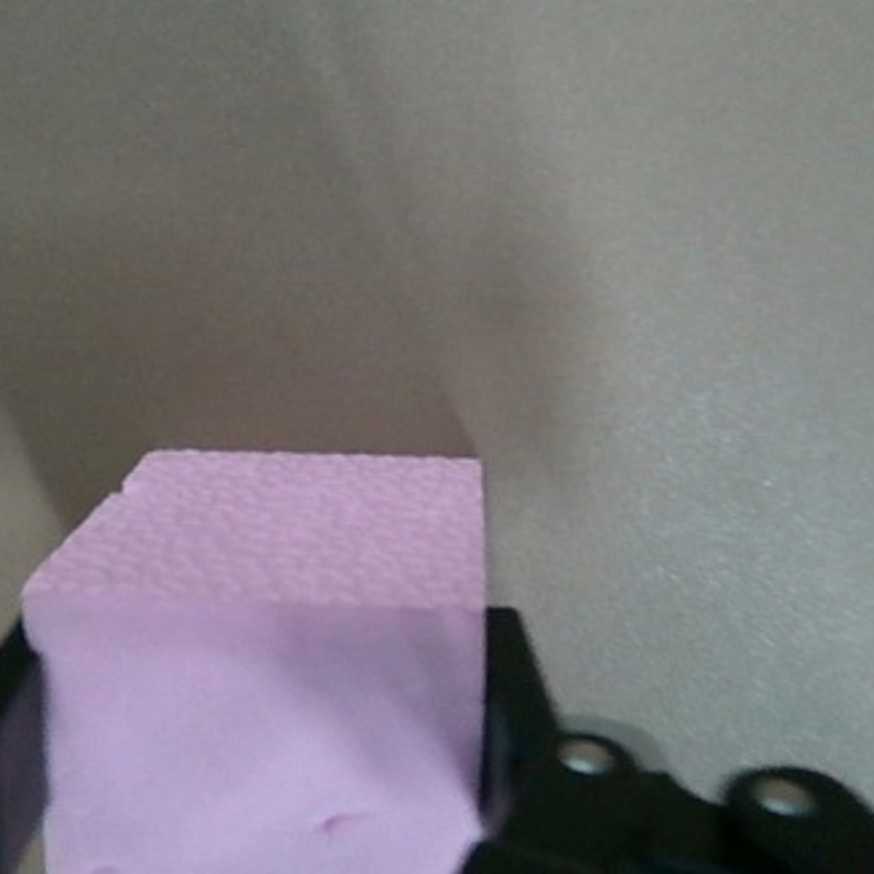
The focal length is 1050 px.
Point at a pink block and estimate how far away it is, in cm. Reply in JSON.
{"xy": [256, 630], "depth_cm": 13.2}
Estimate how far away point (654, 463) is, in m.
0.179
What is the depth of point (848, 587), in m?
0.179
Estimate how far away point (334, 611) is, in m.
0.131
